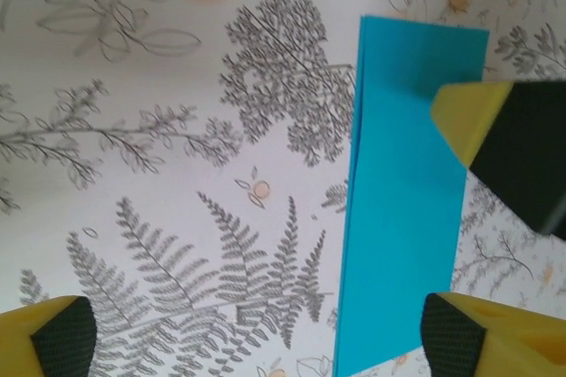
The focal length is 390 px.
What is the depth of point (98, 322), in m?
0.141
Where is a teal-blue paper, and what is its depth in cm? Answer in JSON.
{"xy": [407, 179], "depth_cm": 20.8}
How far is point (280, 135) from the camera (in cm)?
16.2
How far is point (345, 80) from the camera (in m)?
0.173
